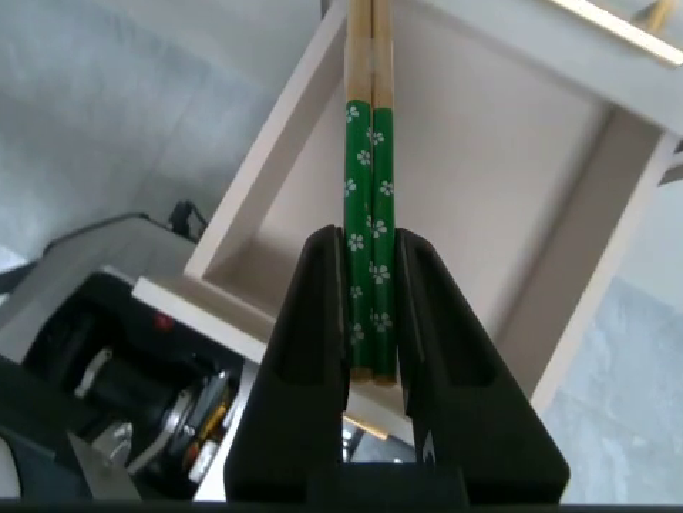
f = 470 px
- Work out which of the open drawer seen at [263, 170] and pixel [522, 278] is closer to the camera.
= open drawer seen at [263, 170]
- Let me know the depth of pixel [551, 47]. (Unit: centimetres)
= 36.0
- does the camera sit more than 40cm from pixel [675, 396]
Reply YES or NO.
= YES
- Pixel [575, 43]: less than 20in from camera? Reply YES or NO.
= YES
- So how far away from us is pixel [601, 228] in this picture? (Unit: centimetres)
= 45.4
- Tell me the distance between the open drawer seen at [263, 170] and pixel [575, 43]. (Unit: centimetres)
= 28.1
